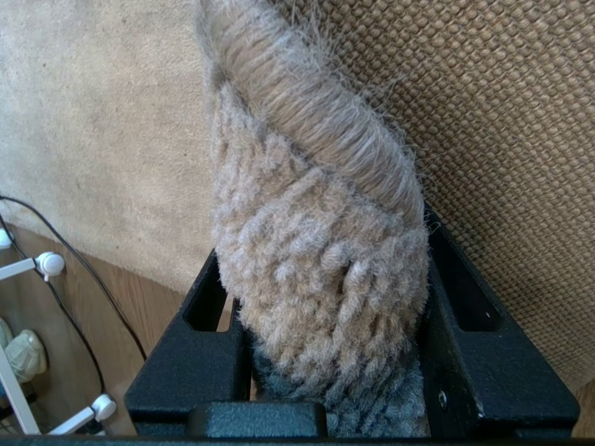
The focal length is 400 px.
pixel [101, 297] depth from viewpoint	74.8 centimeters
point-to-point distance pixel [116, 118]–pixel [60, 378]	82.6 centimeters
pixel [114, 150] vs pixel [60, 378] farther	pixel [60, 378]
pixel [116, 118] or pixel [78, 345] in front	pixel [116, 118]
true distance pixel [114, 150] to pixel [156, 302]	24.4 centimeters
est. distance pixel [153, 154] to pixel [78, 345]	59.6 centimeters
